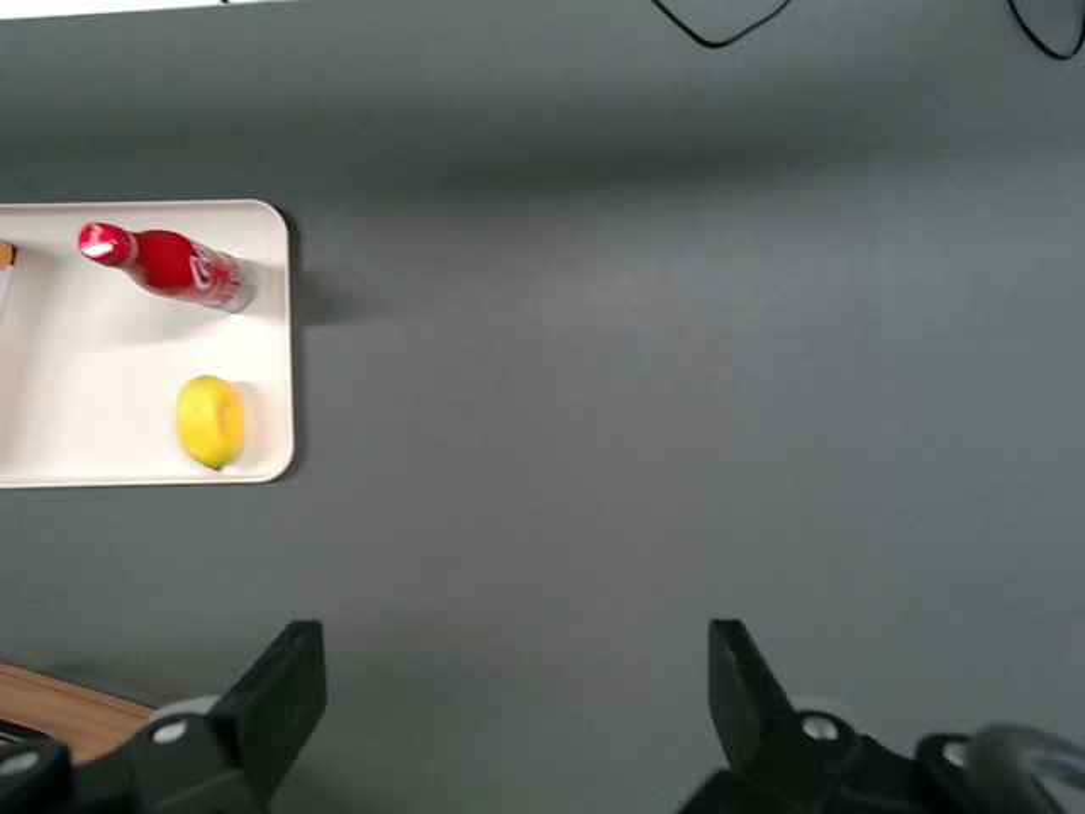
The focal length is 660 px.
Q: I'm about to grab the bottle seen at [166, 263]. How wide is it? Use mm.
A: The bottle seen at [166, 263] is roughly 50 mm across.
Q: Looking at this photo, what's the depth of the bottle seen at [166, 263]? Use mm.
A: The bottle seen at [166, 263] sits 498 mm from the camera.
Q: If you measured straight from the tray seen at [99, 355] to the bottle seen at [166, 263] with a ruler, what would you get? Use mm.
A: Taking depth into account, the tray seen at [99, 355] and the bottle seen at [166, 263] are 183 mm apart.
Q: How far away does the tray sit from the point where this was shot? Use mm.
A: The tray is at a depth of 610 mm.
